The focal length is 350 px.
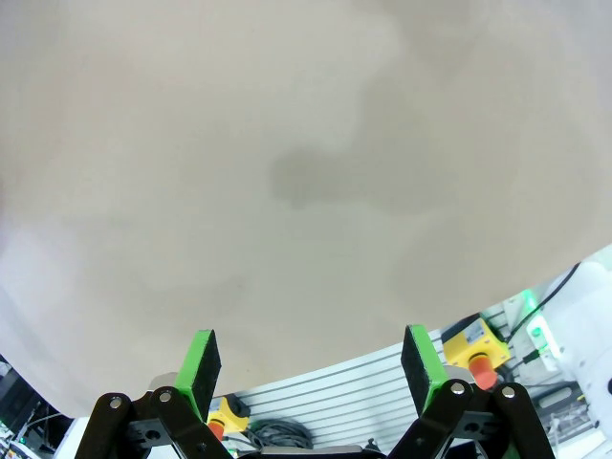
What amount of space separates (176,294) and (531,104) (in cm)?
35.9

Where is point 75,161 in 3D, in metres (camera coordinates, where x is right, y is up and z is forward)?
(-0.219, 0.071, 0.273)

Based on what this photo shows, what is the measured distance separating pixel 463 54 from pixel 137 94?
246 millimetres

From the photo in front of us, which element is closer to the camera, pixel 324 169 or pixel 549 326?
pixel 324 169

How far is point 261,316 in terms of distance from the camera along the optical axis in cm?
33.0

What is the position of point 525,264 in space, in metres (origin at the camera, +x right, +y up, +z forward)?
(0.197, -0.025, 0.268)

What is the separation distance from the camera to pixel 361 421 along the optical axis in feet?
2.048

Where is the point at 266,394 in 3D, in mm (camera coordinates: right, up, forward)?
(-76, -302, 616)

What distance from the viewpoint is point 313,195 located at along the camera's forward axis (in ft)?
0.866

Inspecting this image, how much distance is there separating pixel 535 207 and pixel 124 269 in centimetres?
39.2

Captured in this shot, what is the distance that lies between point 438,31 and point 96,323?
476 millimetres

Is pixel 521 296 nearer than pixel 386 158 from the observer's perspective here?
No

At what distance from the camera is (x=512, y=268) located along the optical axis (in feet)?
0.890

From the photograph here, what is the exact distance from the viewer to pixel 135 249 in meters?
0.312

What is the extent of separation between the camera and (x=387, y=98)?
0.728 feet

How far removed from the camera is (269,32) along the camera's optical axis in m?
0.209

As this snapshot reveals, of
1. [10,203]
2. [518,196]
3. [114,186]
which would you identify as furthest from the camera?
[10,203]

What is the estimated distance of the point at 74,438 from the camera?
1.360 metres

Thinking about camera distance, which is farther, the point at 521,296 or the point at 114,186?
the point at 521,296

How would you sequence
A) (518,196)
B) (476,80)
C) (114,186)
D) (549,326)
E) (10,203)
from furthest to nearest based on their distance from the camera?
(549,326), (10,203), (114,186), (518,196), (476,80)

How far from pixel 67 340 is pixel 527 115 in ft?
2.009

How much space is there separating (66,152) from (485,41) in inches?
14.40

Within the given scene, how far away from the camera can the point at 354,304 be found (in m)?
0.309
